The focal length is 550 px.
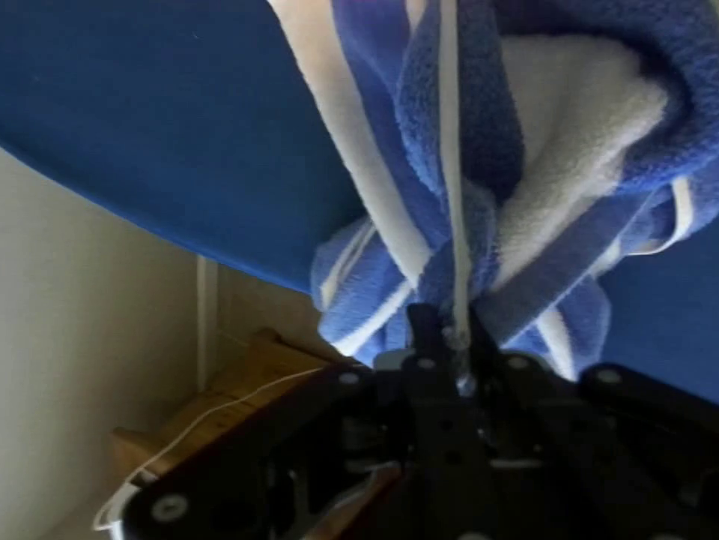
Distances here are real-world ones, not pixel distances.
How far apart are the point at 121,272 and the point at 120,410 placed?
458 millimetres

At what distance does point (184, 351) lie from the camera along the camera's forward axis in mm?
1878

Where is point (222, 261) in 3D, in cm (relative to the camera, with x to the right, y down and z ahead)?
(-14.2, -0.9, 56.8)

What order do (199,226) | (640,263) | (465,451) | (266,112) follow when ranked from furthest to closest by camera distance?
(199,226) → (266,112) → (640,263) → (465,451)

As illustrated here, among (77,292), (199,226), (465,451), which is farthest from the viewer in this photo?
(77,292)

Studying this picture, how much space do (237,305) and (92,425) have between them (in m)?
0.59

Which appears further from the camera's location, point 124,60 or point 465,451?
point 124,60

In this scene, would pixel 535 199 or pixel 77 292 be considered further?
pixel 77 292

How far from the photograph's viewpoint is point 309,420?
10.6cm

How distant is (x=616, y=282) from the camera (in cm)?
40.6

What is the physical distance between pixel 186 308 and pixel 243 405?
447 millimetres

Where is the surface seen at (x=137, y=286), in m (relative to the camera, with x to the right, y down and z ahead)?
(-0.651, 0.047, 1.593)

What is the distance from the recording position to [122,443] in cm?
137.4

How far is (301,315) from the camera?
1798 mm

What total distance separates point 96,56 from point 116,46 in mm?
32

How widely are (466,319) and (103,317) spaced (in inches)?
61.37

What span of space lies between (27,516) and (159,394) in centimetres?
49.1

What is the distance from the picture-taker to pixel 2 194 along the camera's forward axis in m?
1.17

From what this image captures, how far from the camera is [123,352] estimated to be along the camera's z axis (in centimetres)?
161.9

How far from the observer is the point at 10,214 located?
1196mm

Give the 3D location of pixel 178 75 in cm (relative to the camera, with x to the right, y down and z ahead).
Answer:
(-16.5, -17.7, 49.6)

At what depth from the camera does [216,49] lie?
18.41 inches
